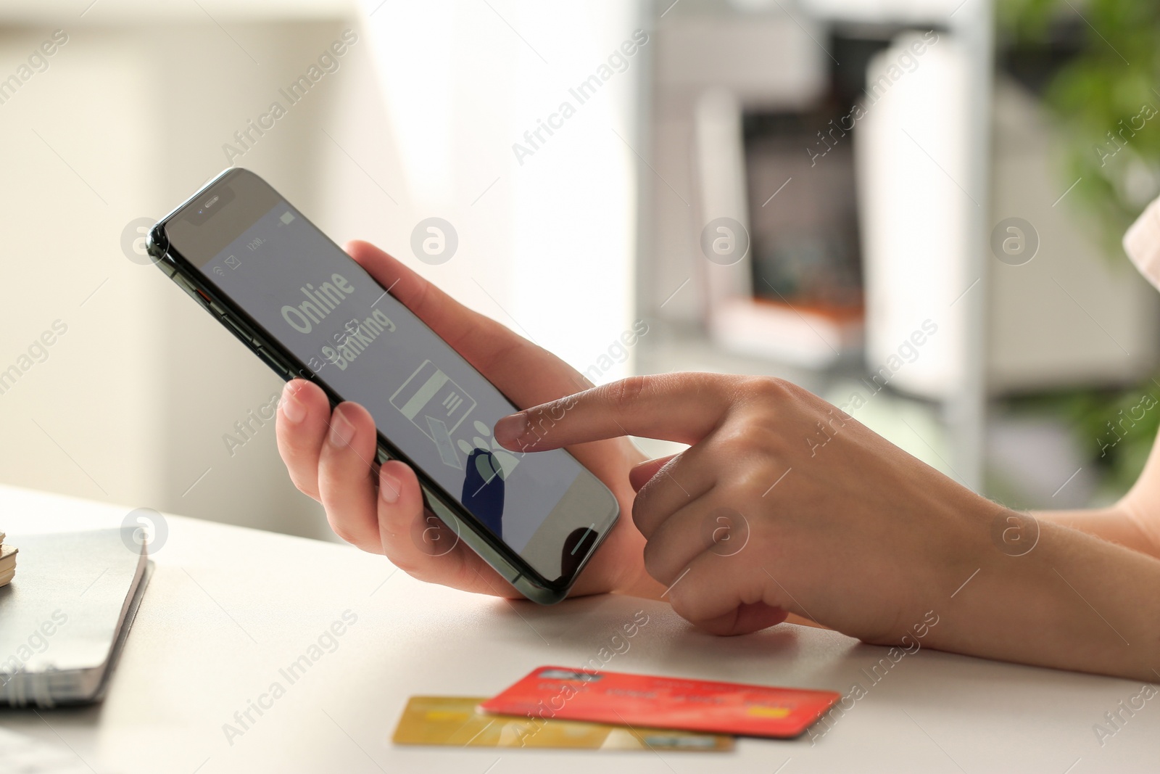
- bigger in real life the red credit card located at (661, 701) or the smartphone: the smartphone
- 3D distance between the smartphone located at (386, 377) and the red credit card located at (661, 701): 5.4 inches
- viewer distance to the red credit card located at (661, 701): 13.4 inches
- the gold credit card located at (533, 731) size along longest axis: 3.1 inches
